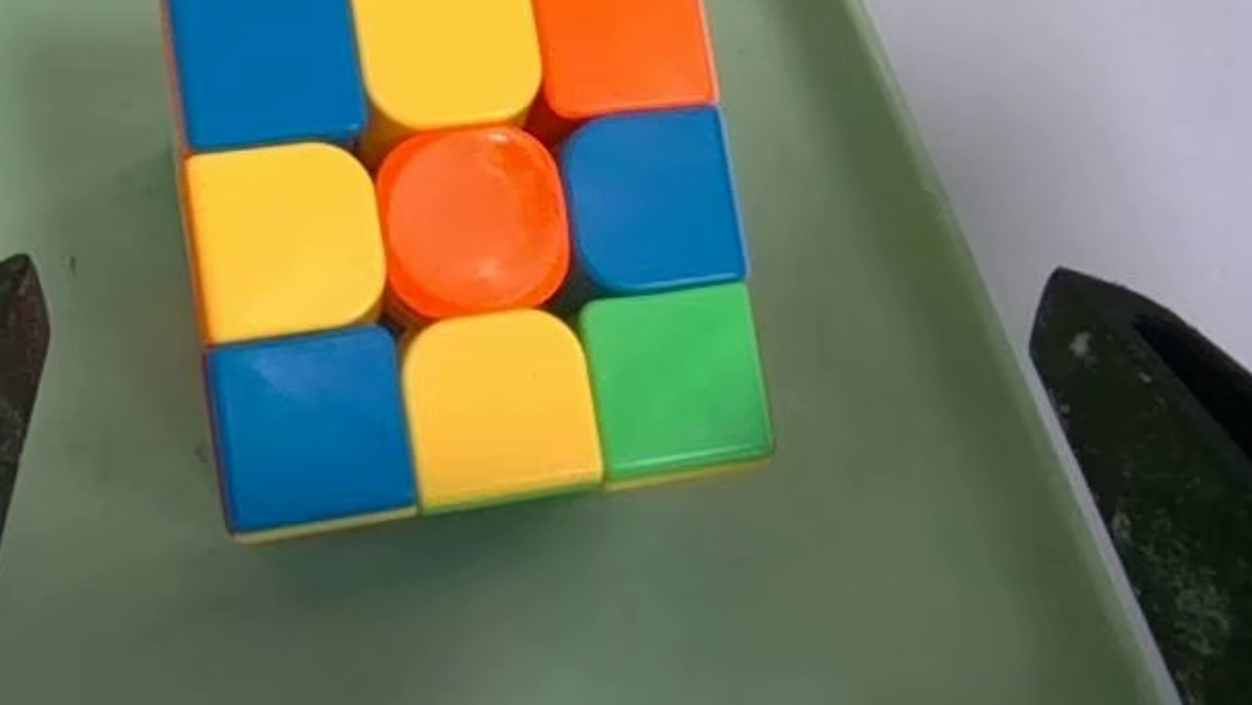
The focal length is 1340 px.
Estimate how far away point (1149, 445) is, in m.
0.102
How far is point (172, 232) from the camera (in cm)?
18.3
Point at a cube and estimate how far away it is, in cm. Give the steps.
Position in the image: (465, 236)
Edge pixels: (190, 263), (734, 186)
Apparent size = √((734 - 190)² + (263 - 186)²) = 549 px
Physical size ≈ 5.6 cm
Distance from the camera = focal length × physical size / apparent size = 1340 × 5.6 / 549 = 13.7 cm
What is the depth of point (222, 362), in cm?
12.6
